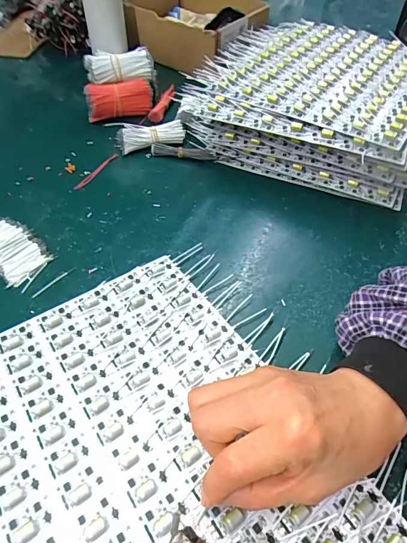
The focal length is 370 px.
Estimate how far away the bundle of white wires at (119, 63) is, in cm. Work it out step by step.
Endpoints: (83, 66), (154, 64)
Actual span ≈ 10.3 cm
Span in pixels = sqrt((154 - 83)^2 + (66 - 64)^2) = 71 px
Distance from the camera = focal length * actual span / span in pixels = 370 * 10.3 / 71 = 53.7 cm
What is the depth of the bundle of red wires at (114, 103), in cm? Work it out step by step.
Endpoints: (86, 103), (153, 93)
Actual span ≈ 9.9 cm
Span in pixels = sqrt((153 - 86)^2 + (103 - 93)^2) = 68 px
Distance from the camera = focal length * actual span / span in pixels = 370 * 9.9 / 68 = 53.9 cm
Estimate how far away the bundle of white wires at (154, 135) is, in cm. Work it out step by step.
Endpoints: (117, 141), (184, 128)
Actual span ≈ 9.3 cm
Span in pixels = sqrt((184 - 117)^2 + (141 - 128)^2) = 68 px
Distance from the camera = focal length * actual span / span in pixels = 370 * 9.3 / 68 = 50.6 cm
